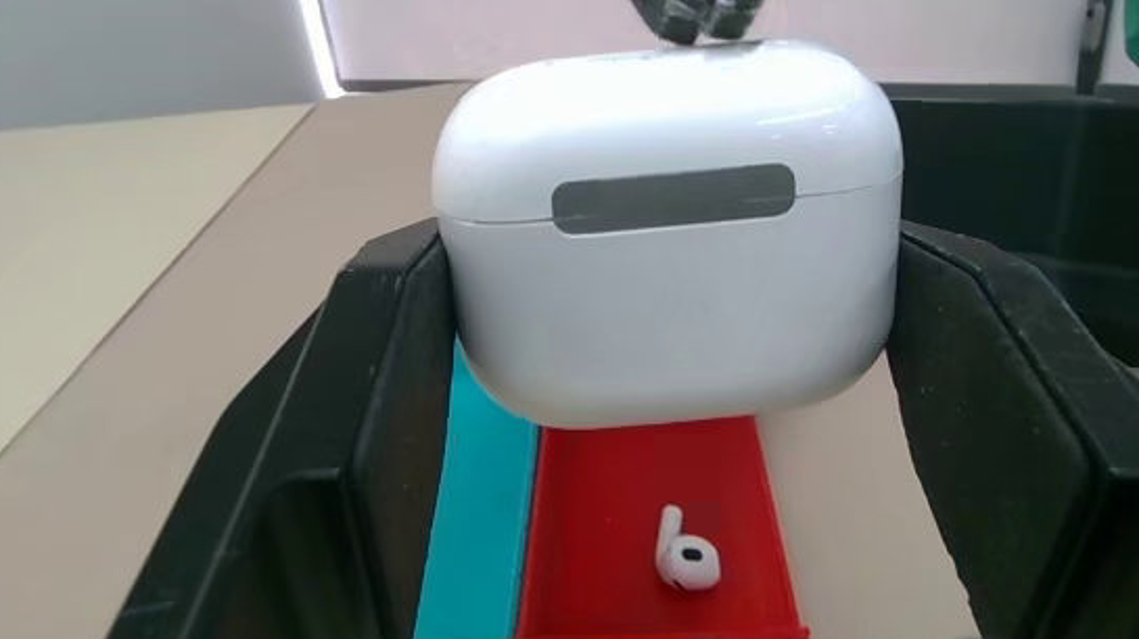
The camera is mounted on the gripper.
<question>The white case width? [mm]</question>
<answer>47 millimeters, roughly.</answer>
